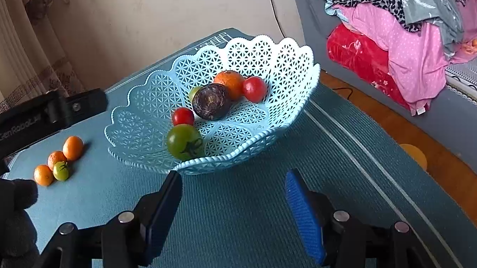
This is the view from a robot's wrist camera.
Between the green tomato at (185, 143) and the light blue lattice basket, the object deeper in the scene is the light blue lattice basket.
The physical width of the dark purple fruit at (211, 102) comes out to 4.1 cm.
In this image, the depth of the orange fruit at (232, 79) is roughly 24.6 cm.
